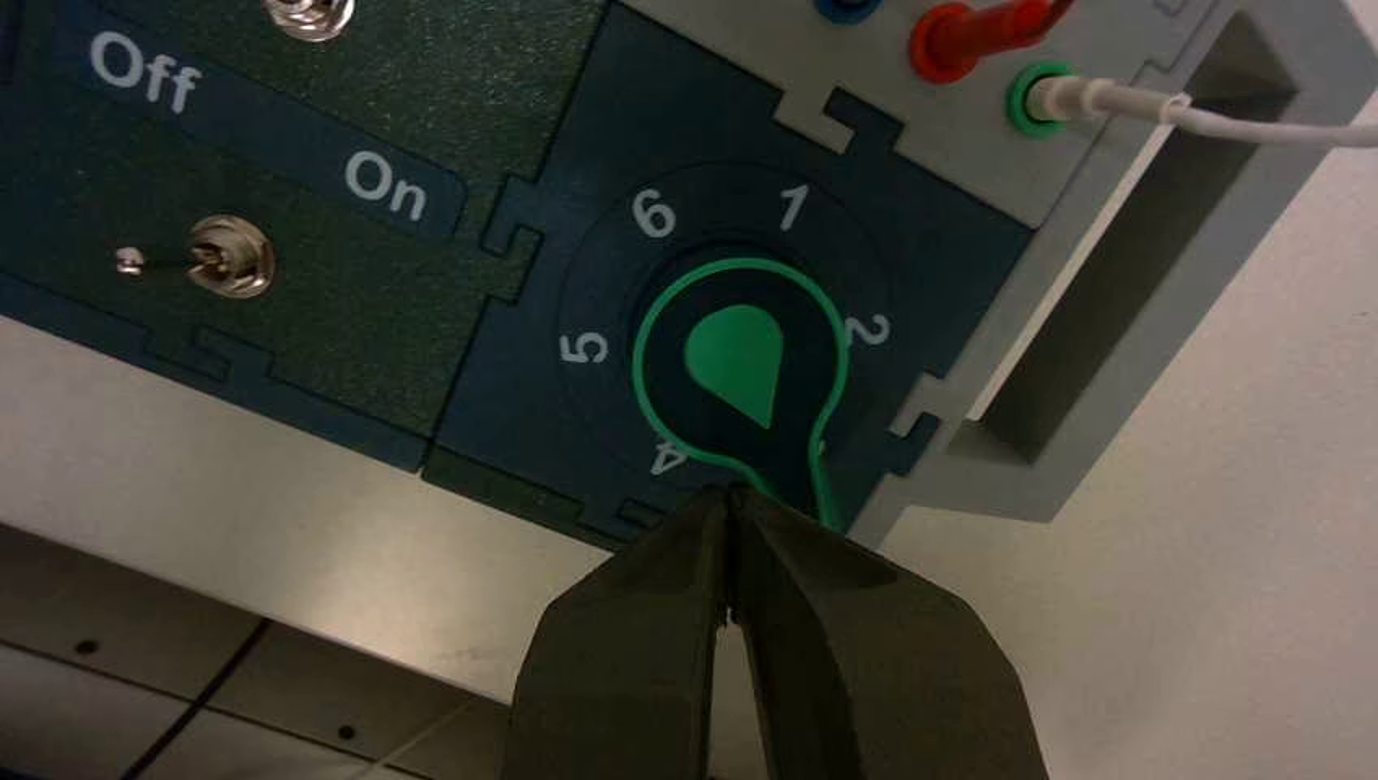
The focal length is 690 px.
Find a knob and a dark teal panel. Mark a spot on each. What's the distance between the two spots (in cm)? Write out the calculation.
Knob: at (740, 366), depth: about 13.3 cm
Dark teal panel: at (537, 342), depth: about 15.1 cm
Gap across the image: about 4.3 cm
Depth gap = 15.1 - 13.3 = 1.8 cm
Total distance = sqrt(gap across the image^2 + depth gap^2) = sqrt(4.3^2 + 1.8^2) = 4.7 cm
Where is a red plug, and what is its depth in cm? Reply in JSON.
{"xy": [959, 38], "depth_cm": 12.2}
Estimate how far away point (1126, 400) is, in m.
0.16
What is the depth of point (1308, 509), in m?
0.28
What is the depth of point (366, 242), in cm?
14.2
